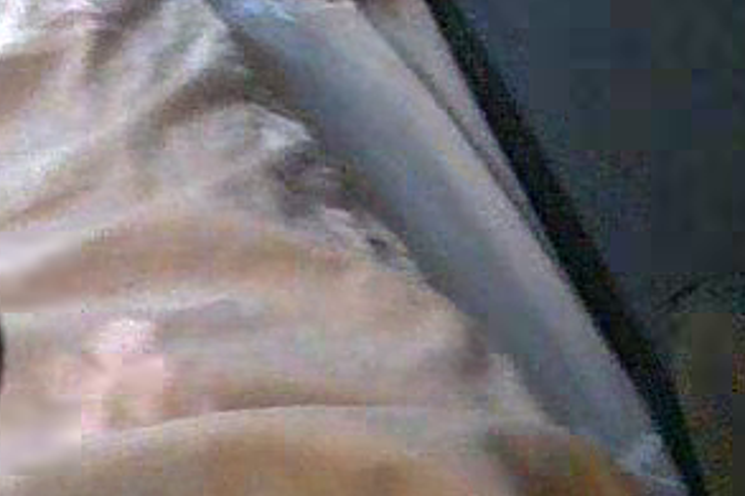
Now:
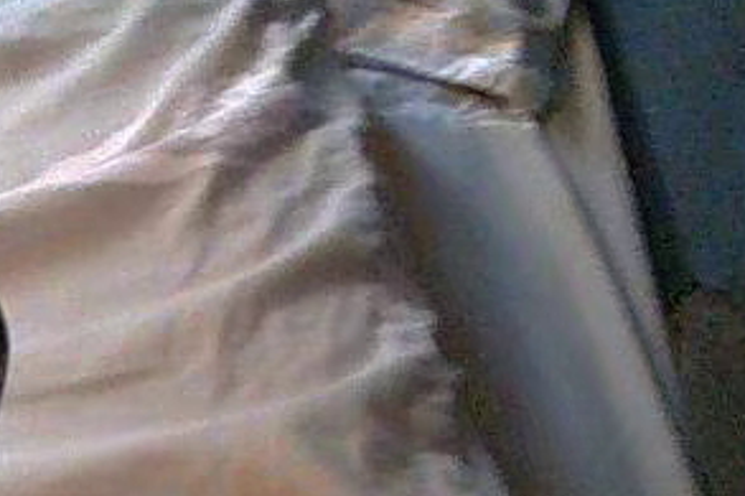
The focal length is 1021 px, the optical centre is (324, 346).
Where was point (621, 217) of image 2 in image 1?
[443, 64]
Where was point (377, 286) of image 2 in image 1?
[251, 104]
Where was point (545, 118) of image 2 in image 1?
out of view
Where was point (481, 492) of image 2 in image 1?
[372, 229]
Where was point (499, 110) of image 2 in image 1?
out of view
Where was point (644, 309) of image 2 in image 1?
[477, 130]
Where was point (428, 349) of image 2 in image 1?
[306, 139]
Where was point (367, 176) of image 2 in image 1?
[224, 26]
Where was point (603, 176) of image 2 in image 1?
[421, 35]
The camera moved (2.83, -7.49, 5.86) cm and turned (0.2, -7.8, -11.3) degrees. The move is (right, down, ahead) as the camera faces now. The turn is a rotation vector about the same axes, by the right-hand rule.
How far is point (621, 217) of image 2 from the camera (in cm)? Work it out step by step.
Same point in image 1: (443, 64)
Lens distortion: small
Without the rotation = (443, 64) rotated by (-0.2, 7.8, 11.3) degrees = (641, 103)
Disparity in y = 103 - 217 = -114 px
Pixels from centre = 103 - 346 = -243 px
Depth = (focal length × move down - pixels from centre × move ahead) / disparity = (1021 × (-7.49) - (-243) × 5.86) / (-114) = (-7647.29 - (-1423.98)) / (-114) = -6223.31 / (-114) = 54.6 cm
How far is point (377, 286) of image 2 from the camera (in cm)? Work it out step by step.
Same point in image 1: (251, 104)
Lens distortion: small
Without the rotation = (251, 104) rotated by (-0.2, 7.8, 11.3) degrees = (438, 111)
Disparity in y = 111 - 286 = -175 px
Pixels from centre = 111 - 346 = -235 px
Depth = (focal length × move down - pixels from centre × move ahead) / disparity = (1021 × (-7.49) - (-235) × 5.86) / (-175) = (-7647.29 - (-1377.1)) / (-175) = -6270.19 / (-175) = 35.8 cm
